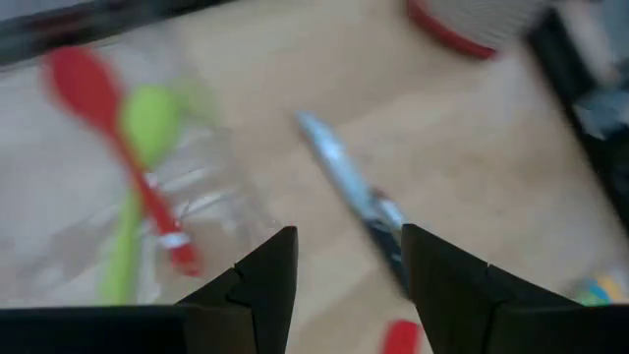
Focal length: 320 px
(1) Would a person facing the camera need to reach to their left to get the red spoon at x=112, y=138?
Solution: no
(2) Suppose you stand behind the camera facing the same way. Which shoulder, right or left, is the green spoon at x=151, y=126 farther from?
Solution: right
